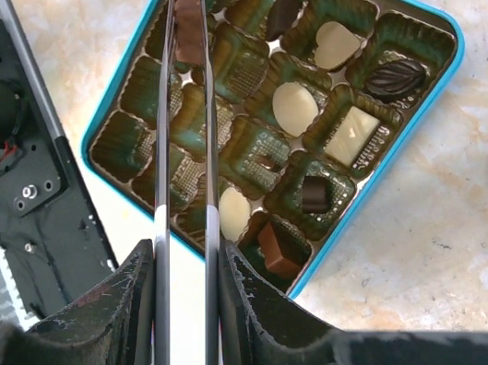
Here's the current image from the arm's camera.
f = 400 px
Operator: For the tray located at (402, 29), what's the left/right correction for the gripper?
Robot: Right: 115 mm
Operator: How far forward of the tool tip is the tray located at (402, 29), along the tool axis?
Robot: 128 mm
